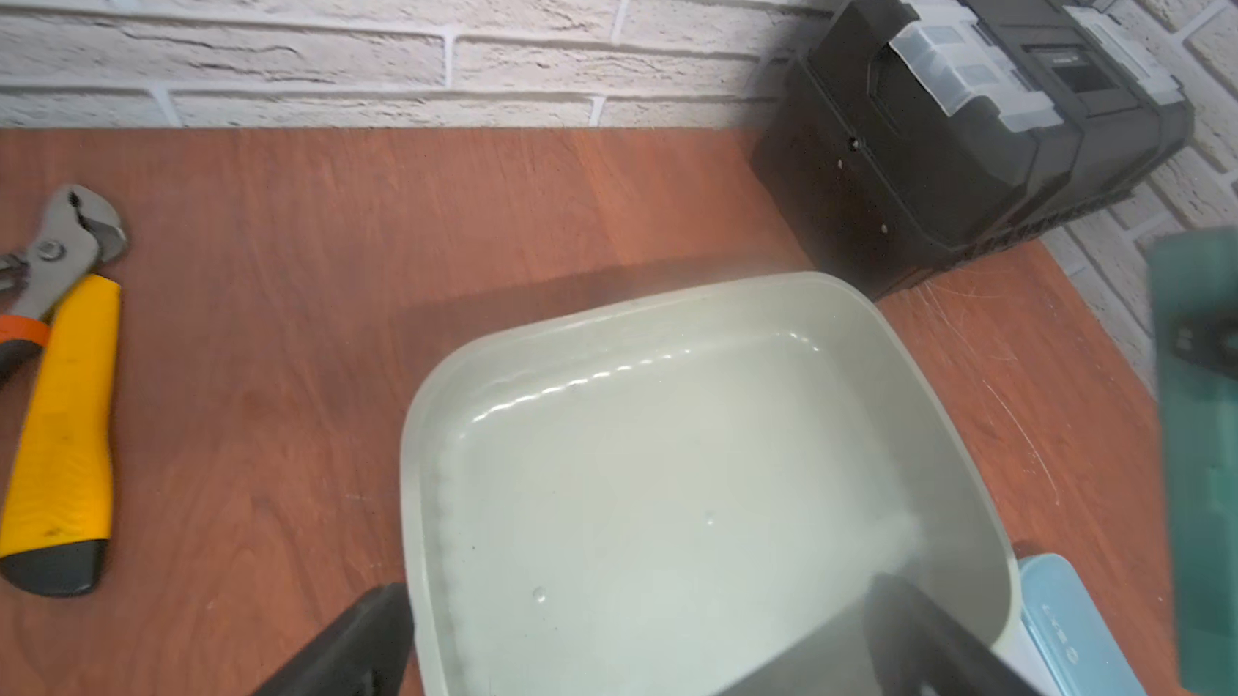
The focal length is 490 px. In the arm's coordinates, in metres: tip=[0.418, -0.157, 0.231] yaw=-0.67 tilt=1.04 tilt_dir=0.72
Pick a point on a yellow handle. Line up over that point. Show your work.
Yellow handle: pixel (75, 365)
Where the gripper would land: (527, 621)
Error right in the picture ~ -0.243 m
Error up in the picture ~ 0.104 m
Picture right, in the arm's axes = (cos(yaw), sin(yaw)) = (cos(-0.67), sin(-0.67)) = (0.784, -0.621)
Picture up, in the arm's axes = (-sin(yaw), cos(yaw)) = (0.621, 0.784)
Move = error right * picture right + error up * picture up = -0.243 * (0.784, -0.621) + 0.104 * (0.621, 0.784) = (-0.126, 0.232) m
Goal = tip + move = (0.418, -0.157) + (-0.126, 0.232) = (0.292, 0.075) m
Length of the move = sqrt((-0.126)**2 + 0.232**2) = 0.264 m
Lined up before moving (within 0.02 m)? 0.264 >= 0.02, so no
